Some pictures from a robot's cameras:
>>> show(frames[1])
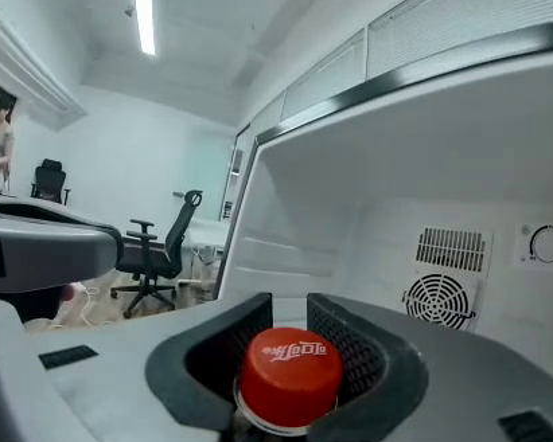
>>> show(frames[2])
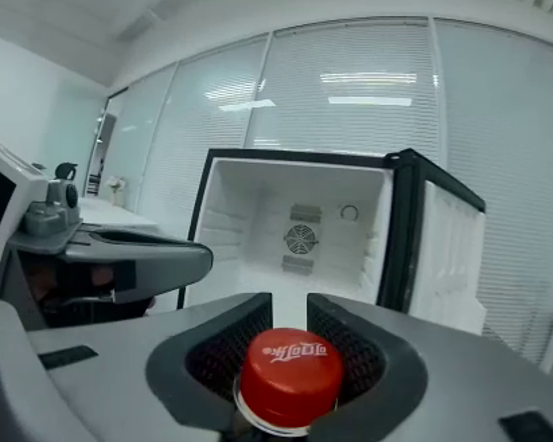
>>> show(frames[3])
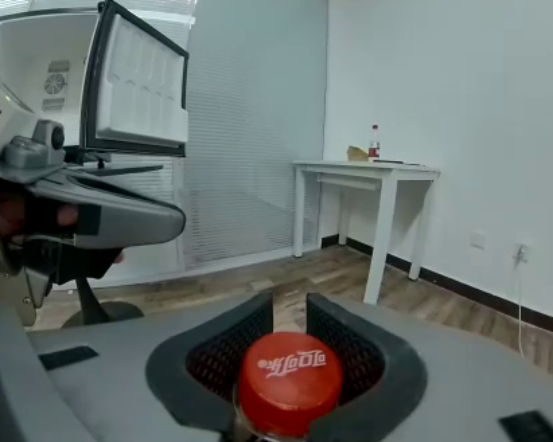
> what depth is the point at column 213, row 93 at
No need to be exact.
The depth is 107 centimeters.
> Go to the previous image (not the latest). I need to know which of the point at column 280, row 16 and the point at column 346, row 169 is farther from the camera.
The point at column 280, row 16 is further.
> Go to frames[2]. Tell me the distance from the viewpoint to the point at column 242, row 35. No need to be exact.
I'd estimate 126 centimeters.
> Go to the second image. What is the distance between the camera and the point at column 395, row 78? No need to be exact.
Depth: 81 centimeters.
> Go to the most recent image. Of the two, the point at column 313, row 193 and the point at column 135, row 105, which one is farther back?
The point at column 313, row 193 is further away.
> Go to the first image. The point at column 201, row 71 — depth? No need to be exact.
Approximately 323 centimeters.
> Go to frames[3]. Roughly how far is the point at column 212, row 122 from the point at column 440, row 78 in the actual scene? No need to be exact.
My estimate is 148 centimeters.
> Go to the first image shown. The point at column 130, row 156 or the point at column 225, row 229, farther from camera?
The more distant is the point at column 130, row 156.
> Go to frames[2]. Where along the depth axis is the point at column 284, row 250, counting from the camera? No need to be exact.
60 centimeters, roughly.
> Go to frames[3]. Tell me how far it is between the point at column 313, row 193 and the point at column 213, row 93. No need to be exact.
roughly 105 centimeters
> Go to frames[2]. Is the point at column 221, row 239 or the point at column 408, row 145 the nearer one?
the point at column 221, row 239
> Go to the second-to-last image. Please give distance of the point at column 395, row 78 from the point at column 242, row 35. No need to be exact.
Just about 130 centimeters.
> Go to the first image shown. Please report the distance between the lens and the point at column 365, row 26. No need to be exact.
88 centimeters, roughly.
